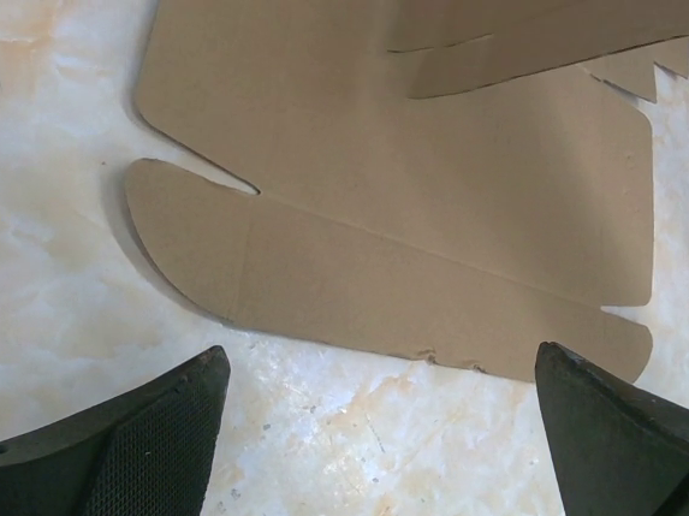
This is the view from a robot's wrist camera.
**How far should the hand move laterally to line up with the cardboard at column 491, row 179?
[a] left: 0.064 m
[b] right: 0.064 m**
[b] right: 0.064 m

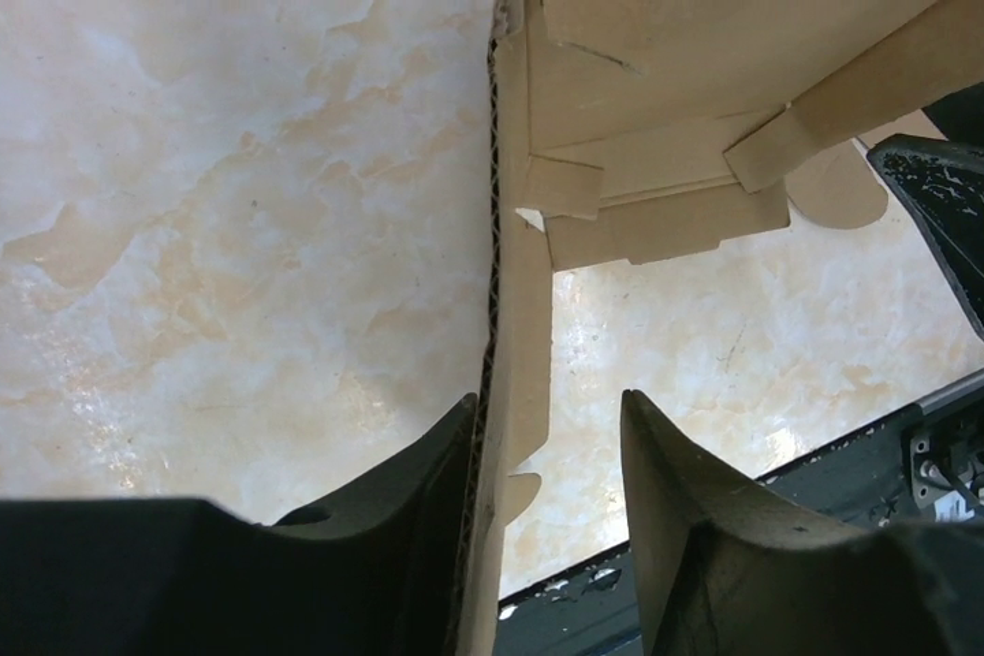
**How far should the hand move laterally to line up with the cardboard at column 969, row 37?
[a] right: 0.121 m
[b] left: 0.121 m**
[a] right: 0.121 m

